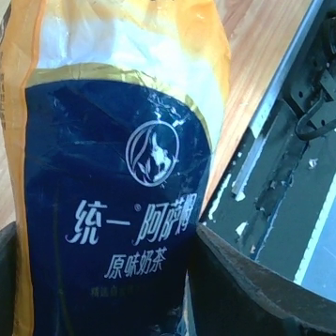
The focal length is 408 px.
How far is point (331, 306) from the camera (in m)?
0.080
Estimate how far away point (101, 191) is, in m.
0.101
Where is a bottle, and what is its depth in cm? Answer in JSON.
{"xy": [109, 141], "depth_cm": 9.7}
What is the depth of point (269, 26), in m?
0.365
